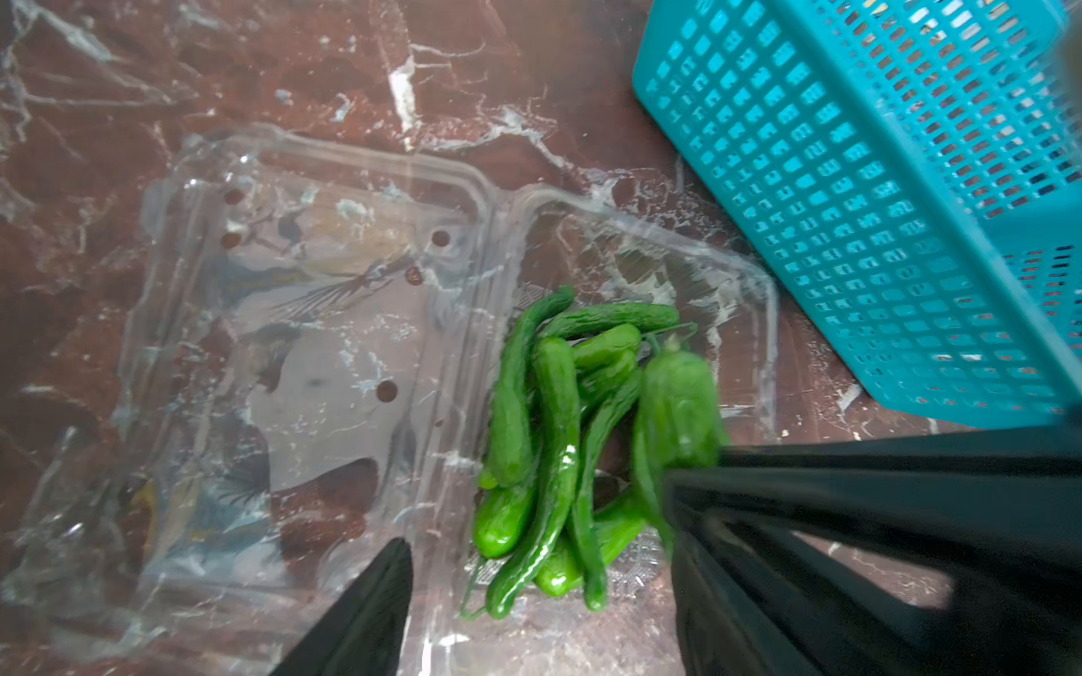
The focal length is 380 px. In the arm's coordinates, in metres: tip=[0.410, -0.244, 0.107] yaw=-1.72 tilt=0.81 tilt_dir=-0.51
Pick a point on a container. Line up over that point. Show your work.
Container: pixel (344, 273)
Where the gripper would land: (488, 515)
Gap right in the picture ≈ -0.065 m
Gap up in the picture ≈ 0.097 m
Picture right, in the arm's axes = (cos(yaw), sin(yaw)) = (cos(-1.72), sin(-1.72)) = (-0.149, -0.989)
Picture up, in the arm's axes = (-sin(yaw), cos(yaw)) = (0.989, -0.149)
Move = gap right · picture right + gap up · picture up = -0.065 · (-0.149, -0.989) + 0.097 · (0.989, -0.149) = (0.106, 0.050) m
Goal = tip + move = (0.410, -0.244) + (0.106, 0.050) = (0.516, -0.194) m
Distance to move = √(0.106² + 0.050²) = 0.117 m
Lined up before the move (within 0.02 m)? 0.117 ≥ 0.02, so no
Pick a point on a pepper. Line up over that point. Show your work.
Pepper: pixel (554, 362)
Where the gripper would land: (488, 515)
Gap right in the picture ≈ 0.022 m
Gap up in the picture ≈ 0.055 m
Picture right, in the arm's axes = (cos(yaw), sin(yaw)) = (cos(-1.72), sin(-1.72)) = (-0.149, -0.989)
Picture up, in the arm's axes = (-sin(yaw), cos(yaw)) = (0.989, -0.149)
Move = gap right · picture right + gap up · picture up = 0.022 · (-0.149, -0.989) + 0.055 · (0.989, -0.149) = (0.051, -0.030) m
Goal = tip + move = (0.410, -0.244) + (0.051, -0.030) = (0.461, -0.274) m
Distance to move = √(0.051² + (-0.030)²) = 0.059 m
Lined up before the move (within 0.02 m)? 0.059 ≥ 0.02, so no
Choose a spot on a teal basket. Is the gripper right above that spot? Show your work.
Teal basket: pixel (873, 125)
Where the gripper would land: (488, 515)
Gap right in the picture ≈ 0.139 m
Gap up in the picture ≈ 0.143 m
Picture right, in the arm's axes = (cos(yaw), sin(yaw)) = (cos(-1.72), sin(-1.72)) = (-0.149, -0.989)
Picture up, in the arm's axes = (-sin(yaw), cos(yaw)) = (0.989, -0.149)
Move = gap right · picture right + gap up · picture up = 0.139 · (-0.149, -0.989) + 0.143 · (0.989, -0.149) = (0.121, -0.159) m
Goal = tip + move = (0.410, -0.244) + (0.121, -0.159) = (0.531, -0.403) m
Distance to move = √(0.121² + (-0.159)²) = 0.200 m
Lined up (within 0.02 m)? 0.200 ≥ 0.02, so no
